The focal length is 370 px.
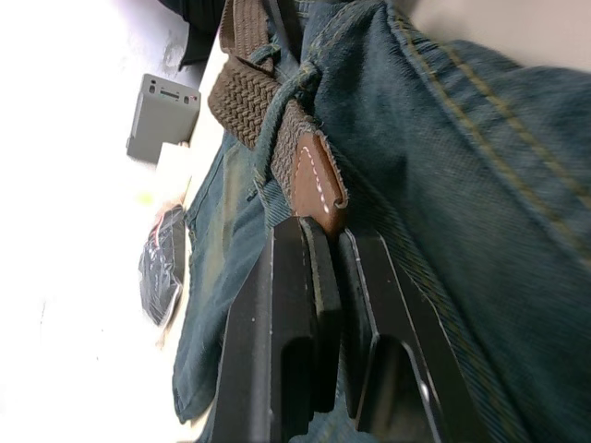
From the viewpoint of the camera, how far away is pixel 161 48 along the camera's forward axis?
98.0 centimetres

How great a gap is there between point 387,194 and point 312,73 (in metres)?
0.051

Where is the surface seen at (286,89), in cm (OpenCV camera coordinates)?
(-0.2, -4.7, 12.8)

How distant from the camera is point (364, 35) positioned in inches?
4.87

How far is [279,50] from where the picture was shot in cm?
18.0

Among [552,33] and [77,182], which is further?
[77,182]

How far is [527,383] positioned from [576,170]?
0.154 feet

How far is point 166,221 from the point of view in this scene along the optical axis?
0.614 m

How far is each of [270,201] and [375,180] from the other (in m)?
0.042

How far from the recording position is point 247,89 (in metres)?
0.160

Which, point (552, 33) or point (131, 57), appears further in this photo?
point (131, 57)

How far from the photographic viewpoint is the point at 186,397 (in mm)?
328

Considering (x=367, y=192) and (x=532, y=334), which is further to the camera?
(x=367, y=192)

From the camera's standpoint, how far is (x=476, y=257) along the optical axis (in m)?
0.088

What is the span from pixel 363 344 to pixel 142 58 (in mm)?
1060

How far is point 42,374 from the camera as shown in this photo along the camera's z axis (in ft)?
1.715

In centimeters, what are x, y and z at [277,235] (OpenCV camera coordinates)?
(-0.3, 0.3, 7.6)

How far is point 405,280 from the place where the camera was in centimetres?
6.8

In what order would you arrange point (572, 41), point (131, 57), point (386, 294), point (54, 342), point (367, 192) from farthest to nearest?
point (131, 57), point (54, 342), point (367, 192), point (572, 41), point (386, 294)

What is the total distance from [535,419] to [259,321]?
0.211ft

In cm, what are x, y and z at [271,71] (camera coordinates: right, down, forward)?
(-1.0, -6.9, 16.6)

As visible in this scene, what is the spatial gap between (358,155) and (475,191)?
0.137ft

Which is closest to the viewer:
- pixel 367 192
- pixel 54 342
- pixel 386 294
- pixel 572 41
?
pixel 386 294
